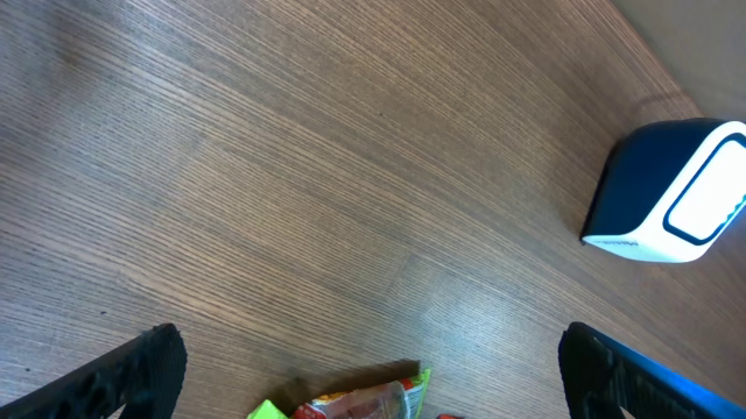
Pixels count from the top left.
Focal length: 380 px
If the end effector travels 5 cm straight along where it's pointed, does it stop short of the green packet located at (394, 399)? Yes
For the fingers to point straight at the green packet located at (394, 399), how much horizontal and vertical travel is needed? Right by 1.5 cm, then down by 17.0 cm
